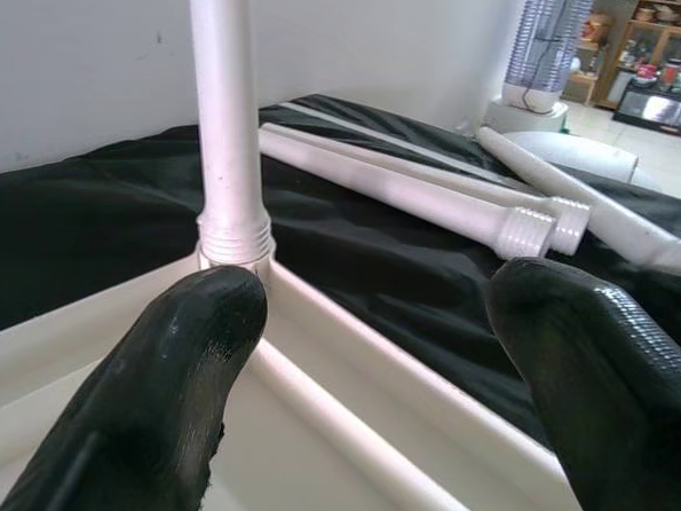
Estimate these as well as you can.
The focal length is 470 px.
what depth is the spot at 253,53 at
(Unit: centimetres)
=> 27.7 cm
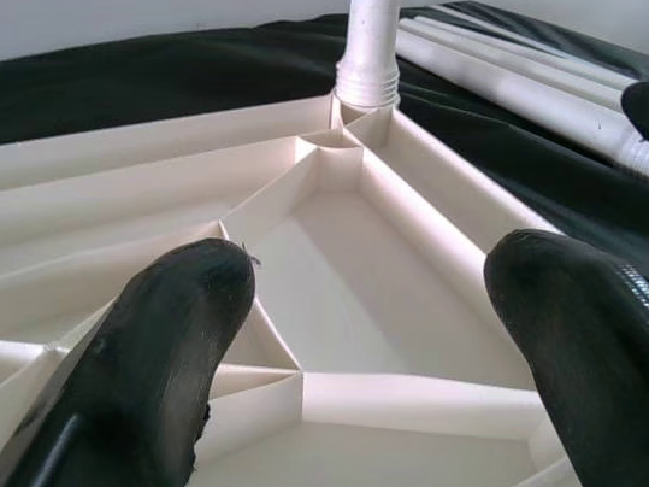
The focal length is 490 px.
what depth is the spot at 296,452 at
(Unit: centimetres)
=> 20.2 cm
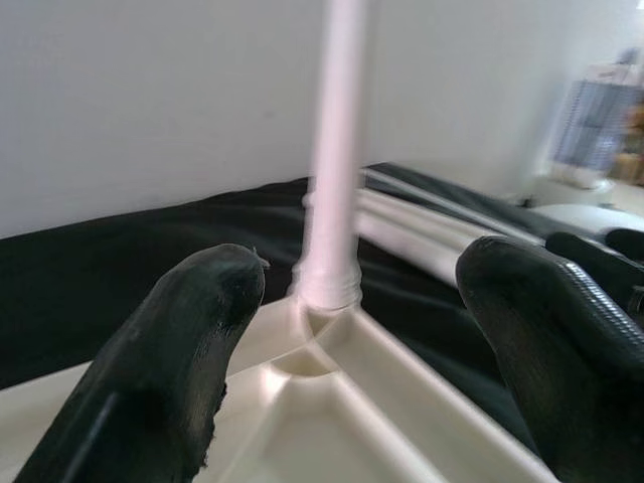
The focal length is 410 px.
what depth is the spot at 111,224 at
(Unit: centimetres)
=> 45.3 cm
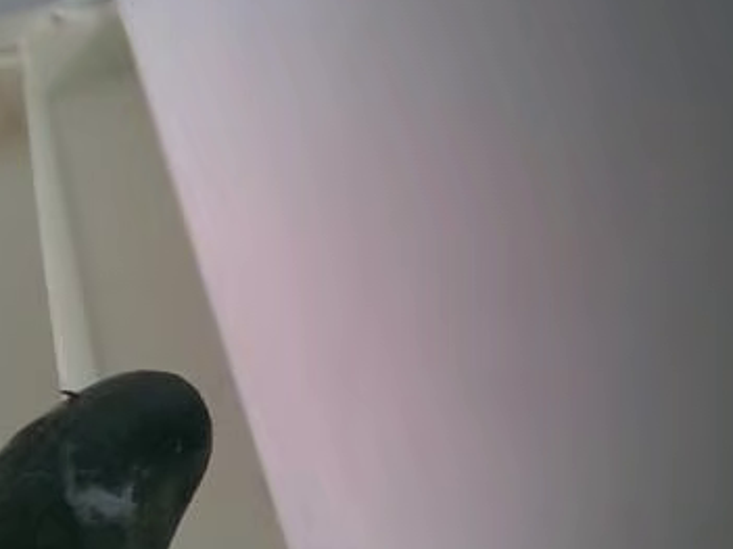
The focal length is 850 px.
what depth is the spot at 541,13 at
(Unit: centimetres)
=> 3.9 cm
